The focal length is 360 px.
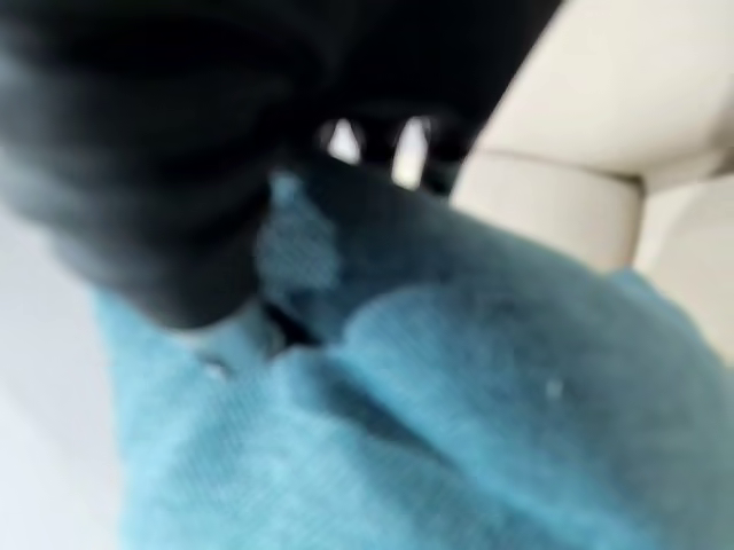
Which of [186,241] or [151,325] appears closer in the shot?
[186,241]

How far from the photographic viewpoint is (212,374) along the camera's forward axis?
8.8 centimetres

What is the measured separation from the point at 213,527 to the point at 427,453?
0.055 meters

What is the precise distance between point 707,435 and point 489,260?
0.060 m

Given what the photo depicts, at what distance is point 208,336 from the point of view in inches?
3.20

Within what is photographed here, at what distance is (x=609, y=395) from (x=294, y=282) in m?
0.072

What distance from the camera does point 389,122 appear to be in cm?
9.0

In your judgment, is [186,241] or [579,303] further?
[579,303]

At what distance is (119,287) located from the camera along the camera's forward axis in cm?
6.8

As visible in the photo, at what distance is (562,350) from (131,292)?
0.289ft

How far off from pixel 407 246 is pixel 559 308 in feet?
0.121

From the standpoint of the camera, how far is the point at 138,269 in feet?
0.212

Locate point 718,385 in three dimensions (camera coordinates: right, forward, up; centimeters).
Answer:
(8.8, 8.5, -2.2)

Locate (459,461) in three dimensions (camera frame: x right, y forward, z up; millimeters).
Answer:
(24, 79, -37)

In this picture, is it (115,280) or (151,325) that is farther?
(151,325)

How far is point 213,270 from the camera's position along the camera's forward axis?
0.071 meters

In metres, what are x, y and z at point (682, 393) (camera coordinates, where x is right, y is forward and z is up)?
(0.074, 0.080, -0.023)

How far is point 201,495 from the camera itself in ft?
0.293

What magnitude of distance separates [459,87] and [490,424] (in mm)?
69

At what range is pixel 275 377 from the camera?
0.276ft

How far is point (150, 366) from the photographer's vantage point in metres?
0.094
